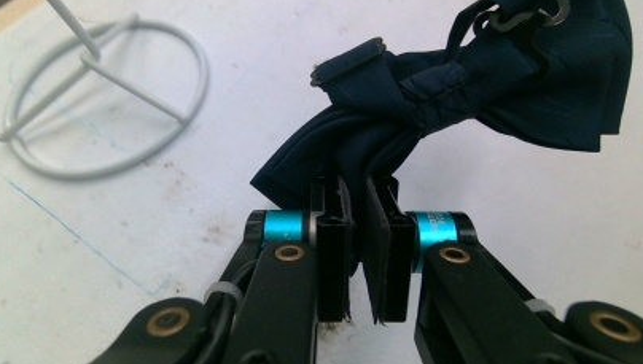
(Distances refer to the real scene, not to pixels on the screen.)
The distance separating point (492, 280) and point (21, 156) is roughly 0.262 meters.
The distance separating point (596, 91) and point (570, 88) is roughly 0.006 meters.
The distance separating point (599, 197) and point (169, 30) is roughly 0.296 meters.
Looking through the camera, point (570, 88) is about 0.093 meters away.
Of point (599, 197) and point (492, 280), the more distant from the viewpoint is point (599, 197).
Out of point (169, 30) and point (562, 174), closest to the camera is point (562, 174).
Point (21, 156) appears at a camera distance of 0.208 meters.
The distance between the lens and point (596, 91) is 0.092 meters.
